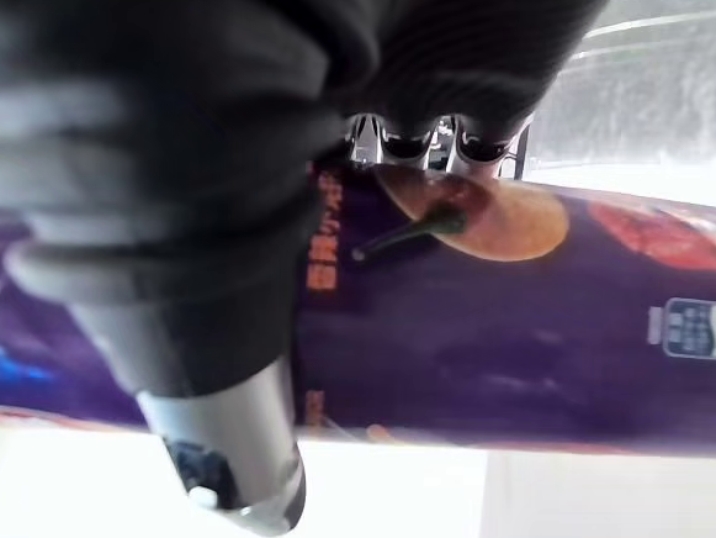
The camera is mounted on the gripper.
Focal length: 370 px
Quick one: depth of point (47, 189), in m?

about 0.045 m

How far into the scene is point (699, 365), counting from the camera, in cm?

about 8.9 cm

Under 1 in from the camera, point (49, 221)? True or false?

false

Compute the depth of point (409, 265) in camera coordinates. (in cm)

about 8.5 cm

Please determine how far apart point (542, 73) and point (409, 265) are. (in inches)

about 1.8 in

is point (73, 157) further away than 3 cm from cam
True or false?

true

